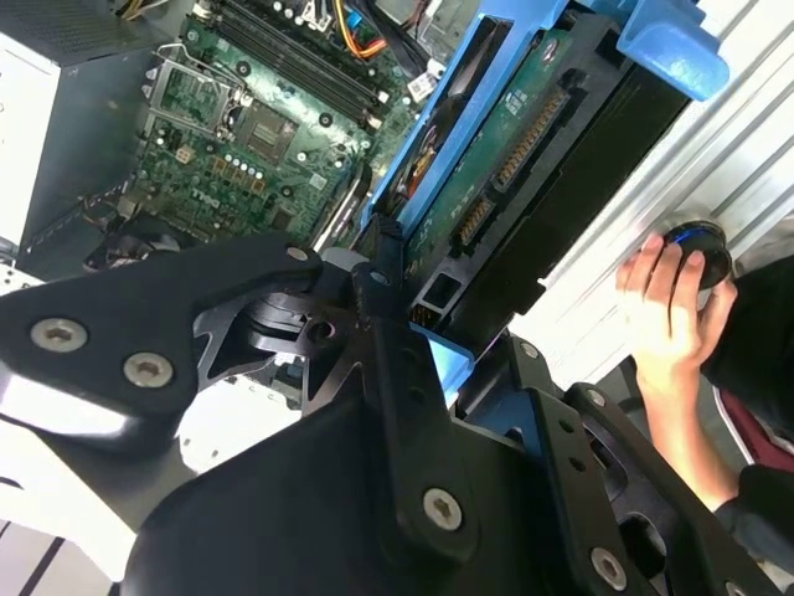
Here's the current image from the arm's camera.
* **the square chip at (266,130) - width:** 4 cm
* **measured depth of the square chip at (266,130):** 42 cm
